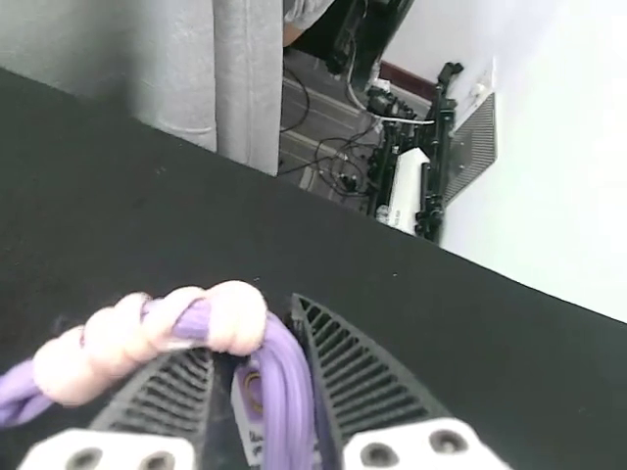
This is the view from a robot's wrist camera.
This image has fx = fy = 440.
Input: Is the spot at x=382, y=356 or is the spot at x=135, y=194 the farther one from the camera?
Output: the spot at x=135, y=194
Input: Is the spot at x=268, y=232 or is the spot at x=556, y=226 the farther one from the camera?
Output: the spot at x=556, y=226
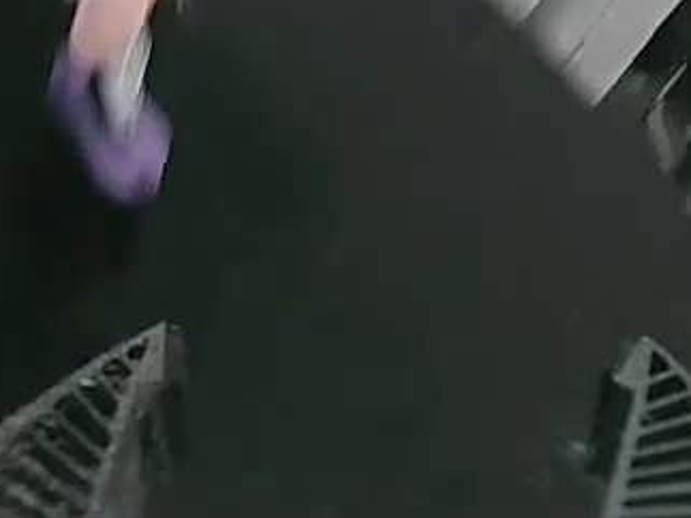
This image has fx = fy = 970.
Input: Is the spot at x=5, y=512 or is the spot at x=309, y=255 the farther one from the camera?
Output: the spot at x=309, y=255
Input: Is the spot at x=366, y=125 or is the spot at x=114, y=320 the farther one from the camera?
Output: the spot at x=366, y=125
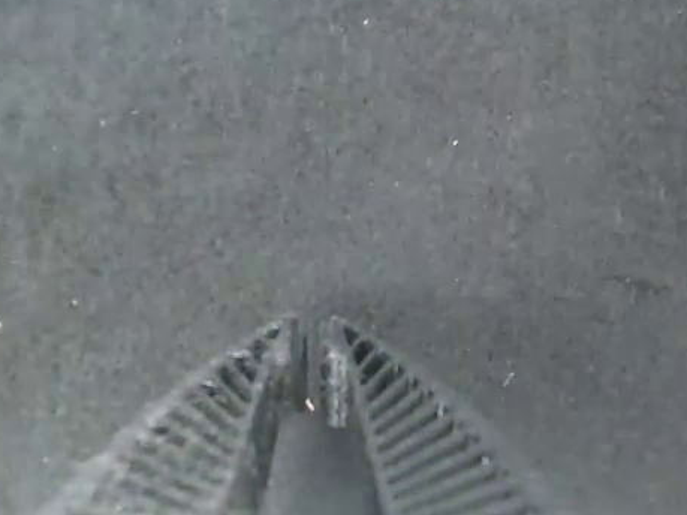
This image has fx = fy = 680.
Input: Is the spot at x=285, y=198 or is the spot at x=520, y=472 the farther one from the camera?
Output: the spot at x=285, y=198
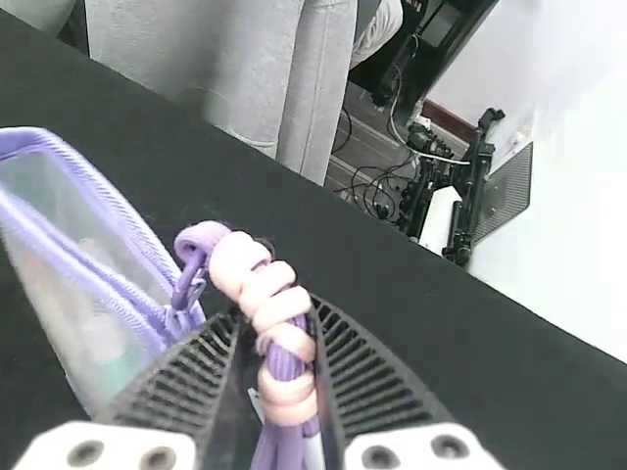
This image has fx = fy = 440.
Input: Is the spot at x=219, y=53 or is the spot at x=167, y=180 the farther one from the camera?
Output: the spot at x=219, y=53
